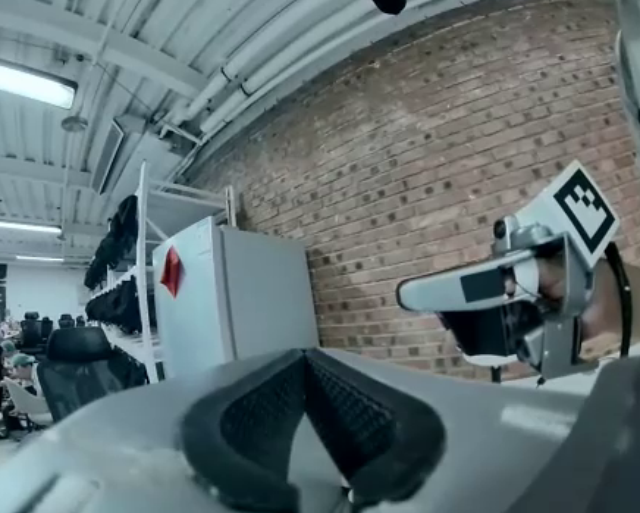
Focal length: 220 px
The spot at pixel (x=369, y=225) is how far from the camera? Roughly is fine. Approx. 1022 millimetres.
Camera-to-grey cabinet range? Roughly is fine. Approx. 692 millimetres.
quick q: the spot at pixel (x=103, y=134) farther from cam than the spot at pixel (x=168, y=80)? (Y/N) Y.
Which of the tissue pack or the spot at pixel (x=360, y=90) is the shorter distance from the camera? The camera can't see the tissue pack from here.
